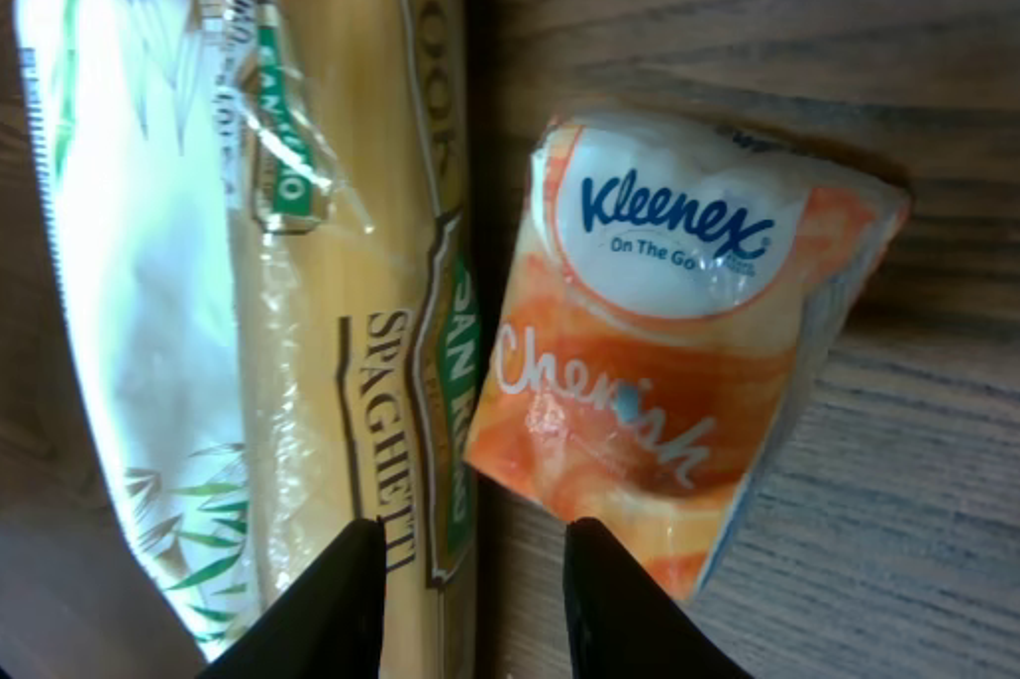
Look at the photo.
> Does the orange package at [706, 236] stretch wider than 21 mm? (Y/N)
Y
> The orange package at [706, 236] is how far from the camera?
8.9 cm
